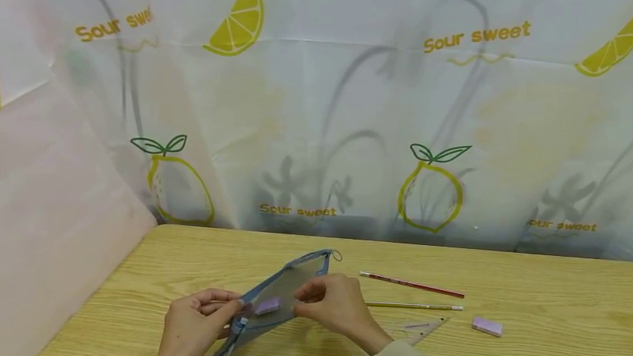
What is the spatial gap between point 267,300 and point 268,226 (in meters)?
0.287

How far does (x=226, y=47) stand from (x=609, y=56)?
0.584m

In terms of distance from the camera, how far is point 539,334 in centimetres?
50.0

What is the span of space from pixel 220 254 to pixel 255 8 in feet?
1.493

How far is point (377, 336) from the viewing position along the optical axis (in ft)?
1.290

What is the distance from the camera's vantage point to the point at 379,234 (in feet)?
2.664

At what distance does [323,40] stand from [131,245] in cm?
52.0

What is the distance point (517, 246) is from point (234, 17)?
738 millimetres

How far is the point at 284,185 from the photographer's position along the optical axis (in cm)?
77.7

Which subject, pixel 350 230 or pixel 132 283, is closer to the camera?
pixel 132 283

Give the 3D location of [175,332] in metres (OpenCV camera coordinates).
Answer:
(-0.156, 0.190, 0.414)

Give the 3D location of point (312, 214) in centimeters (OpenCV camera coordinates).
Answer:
(-0.8, 9.0, 81.0)

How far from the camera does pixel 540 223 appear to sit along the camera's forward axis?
727mm

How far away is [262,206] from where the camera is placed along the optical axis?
0.812m

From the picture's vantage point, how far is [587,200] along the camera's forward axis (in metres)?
0.682

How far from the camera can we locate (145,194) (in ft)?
2.713

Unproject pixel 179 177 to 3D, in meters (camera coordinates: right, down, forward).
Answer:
(-0.273, 0.000, 0.787)

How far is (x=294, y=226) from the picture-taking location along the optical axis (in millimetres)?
828

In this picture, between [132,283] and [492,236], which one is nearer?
[132,283]

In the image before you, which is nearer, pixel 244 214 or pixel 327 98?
pixel 327 98

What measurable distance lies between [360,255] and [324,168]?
0.680ft
